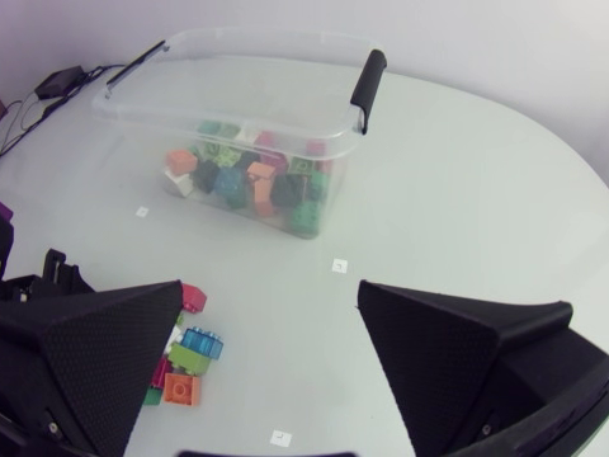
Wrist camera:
Say the depth of the spot at (220, 62). -> 0.332 m from the camera.
Need the closer of the spot at (287, 221) and the spot at (494, 161) to the camera. -> Should be the spot at (287, 221).
What is the depth value of the spot at (173, 211)? -> Somewhere near 0.366 m.
how far between the spot at (220, 62) and the spot at (494, 161) -> About 0.453 m.
The spot at (319, 253) — depth? -> Its depth is about 0.329 m.
distance camera the spot at (126, 71) -> Around 0.255 m.
Depth to the spot at (355, 257), please. -> Its depth is about 0.325 m.
